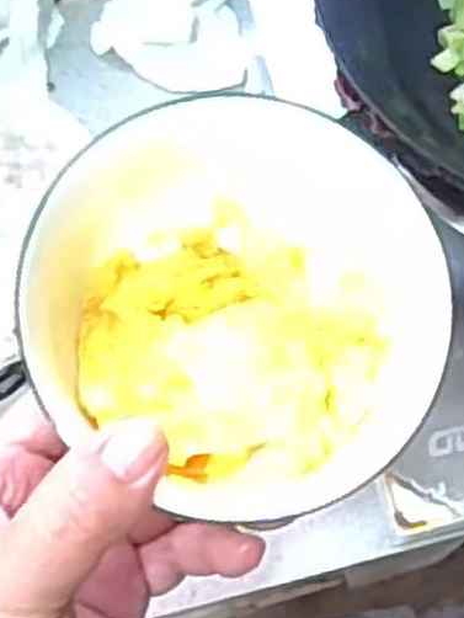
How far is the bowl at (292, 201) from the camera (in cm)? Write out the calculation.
Opposite edges: (15, 310), (453, 310)
True span ≈ 14.0 cm
Apparent span = 453 − 15 = 438 px
Focal length ≈ 980 px
Distance from the camera = focal length × true span ÷ apparent span = 980 × 14.0 ÷ 438 = 31.3 cm
